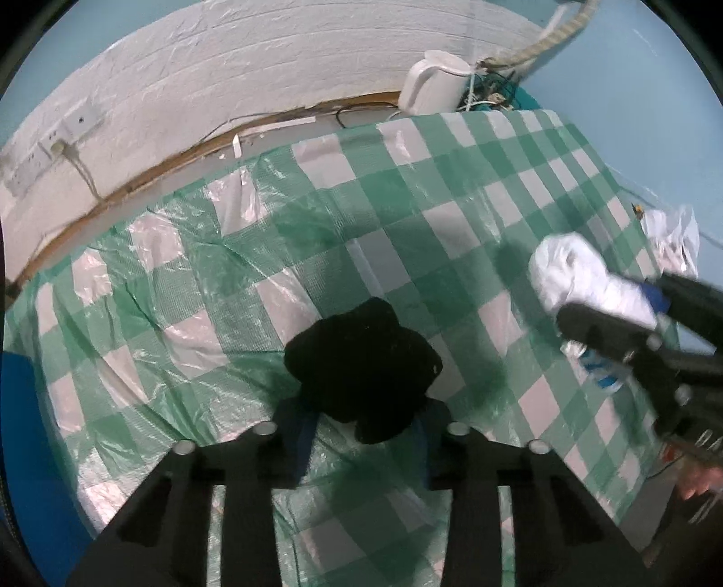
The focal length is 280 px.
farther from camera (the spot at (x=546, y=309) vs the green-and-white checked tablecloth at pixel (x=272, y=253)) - The green-and-white checked tablecloth at pixel (x=272, y=253)
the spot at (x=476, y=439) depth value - 72mm
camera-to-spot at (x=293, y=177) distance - 144mm
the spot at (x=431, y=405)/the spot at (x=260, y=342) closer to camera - The spot at (x=431, y=405)
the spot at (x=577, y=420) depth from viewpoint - 149mm
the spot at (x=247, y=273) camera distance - 137mm
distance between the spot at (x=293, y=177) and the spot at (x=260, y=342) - 94mm
